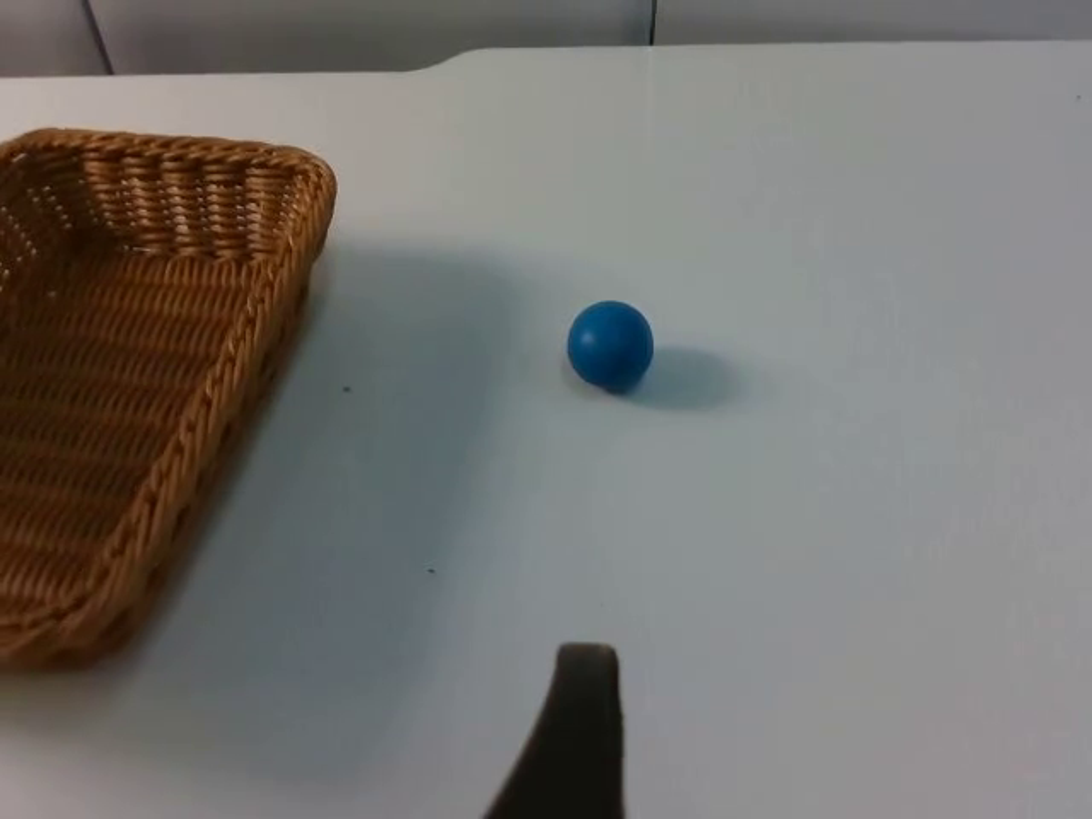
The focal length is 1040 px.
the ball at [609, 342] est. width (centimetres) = 4.2
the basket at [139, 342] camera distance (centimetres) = 53.6
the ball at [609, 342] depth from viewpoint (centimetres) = 49.6
